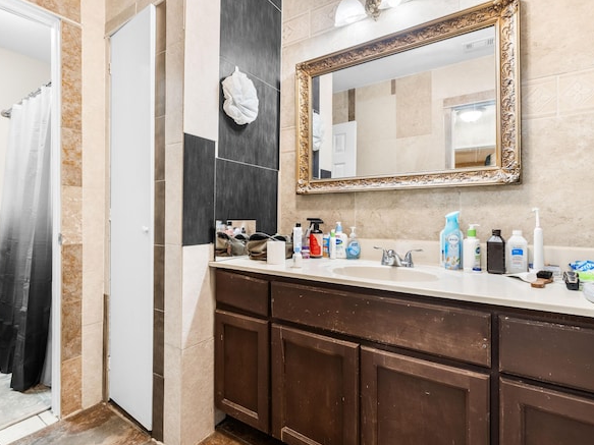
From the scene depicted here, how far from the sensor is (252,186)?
5.80 ft

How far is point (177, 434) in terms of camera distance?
4.64 ft

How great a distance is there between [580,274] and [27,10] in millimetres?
2573

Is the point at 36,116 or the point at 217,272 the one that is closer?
the point at 217,272

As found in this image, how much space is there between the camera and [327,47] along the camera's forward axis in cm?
181

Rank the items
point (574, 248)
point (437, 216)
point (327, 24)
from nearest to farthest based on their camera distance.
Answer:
point (574, 248) < point (437, 216) < point (327, 24)

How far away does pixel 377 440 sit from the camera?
108cm

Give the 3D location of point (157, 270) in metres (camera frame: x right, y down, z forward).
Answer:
(-0.67, 0.23, 1.51)

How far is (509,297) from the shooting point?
0.85m

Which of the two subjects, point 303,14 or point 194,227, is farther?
point 303,14

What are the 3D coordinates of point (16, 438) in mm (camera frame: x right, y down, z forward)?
(-1317, 1015, 1500)

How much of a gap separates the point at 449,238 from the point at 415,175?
1.14 ft

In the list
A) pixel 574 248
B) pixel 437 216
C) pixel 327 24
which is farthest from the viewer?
pixel 327 24

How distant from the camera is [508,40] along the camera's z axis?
1295 millimetres

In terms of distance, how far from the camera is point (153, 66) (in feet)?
4.91

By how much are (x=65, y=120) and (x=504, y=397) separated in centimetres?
220

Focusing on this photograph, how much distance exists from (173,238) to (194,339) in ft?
1.55

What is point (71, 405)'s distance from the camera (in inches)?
66.8

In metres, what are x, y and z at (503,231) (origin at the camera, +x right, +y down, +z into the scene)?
(0.89, 0.04, 1.35)

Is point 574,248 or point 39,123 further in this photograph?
point 39,123

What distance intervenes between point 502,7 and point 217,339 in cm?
194

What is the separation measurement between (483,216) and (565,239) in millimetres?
294

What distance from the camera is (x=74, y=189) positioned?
1697 millimetres
